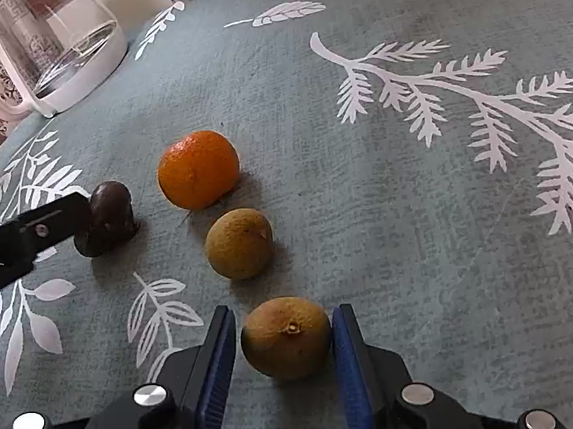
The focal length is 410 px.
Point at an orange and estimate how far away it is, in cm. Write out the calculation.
Pixel: (199, 168)
Endpoints: (162, 192), (234, 149)
Apparent size = sqrt((234 - 162)^2 + (192 - 149)^2) = 84 px
True size ≈ 4.0 cm
Depth = focal length * true size / apparent size = 410 * 4.0 / 84 = 19.5 cm
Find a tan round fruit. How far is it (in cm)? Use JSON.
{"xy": [288, 331], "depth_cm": 11.4}
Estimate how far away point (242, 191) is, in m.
0.20
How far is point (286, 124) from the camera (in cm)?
21.9
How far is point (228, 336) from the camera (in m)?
0.11
